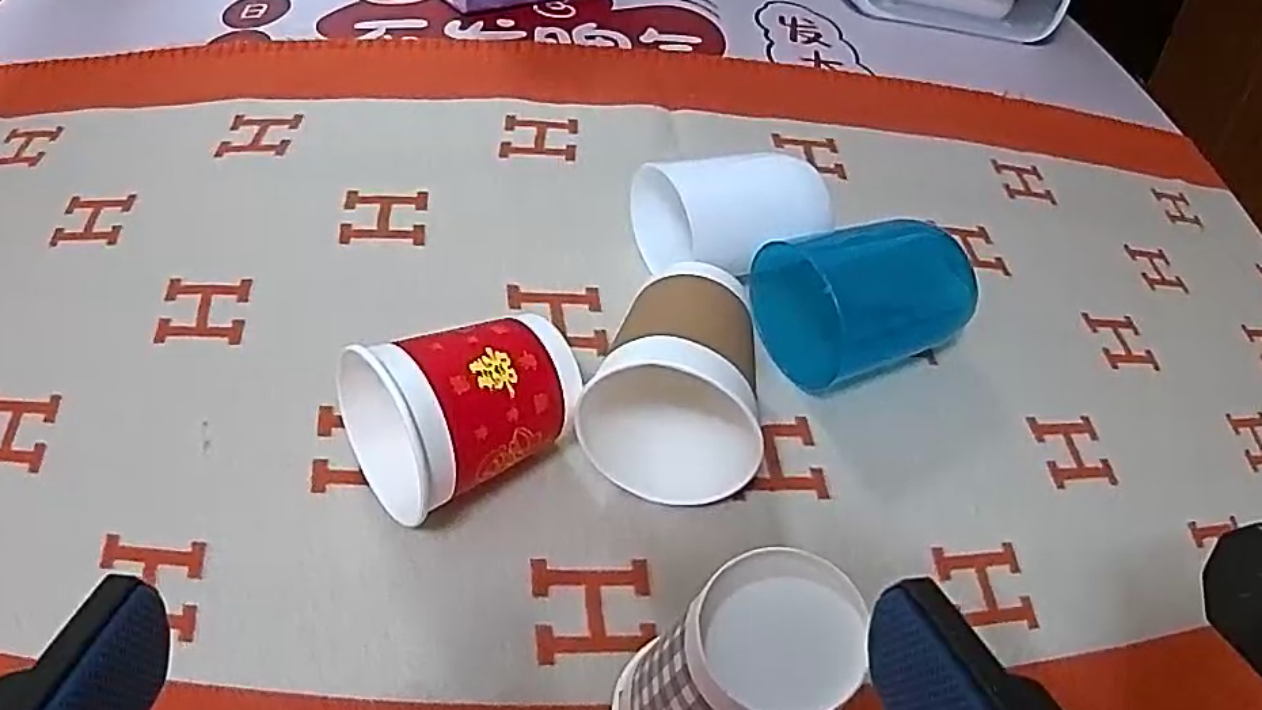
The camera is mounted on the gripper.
Q1. Is the white cup at (698, 209) farther from the camera than the red cup at (441, 412), or is it the other way around?
A1. white cup

Q2. how long is the red cup at (441, 412) actually, not in the image
I need it in cm.
A2. 9.3

Q3. Can you estimate how wide the red cup at (441, 412) actually is? I need it in cm.
A3. 5.7

Q4. What distance separates the blue plastic cup at (855, 302) from the camera? I need it in cm.
A4. 33.7

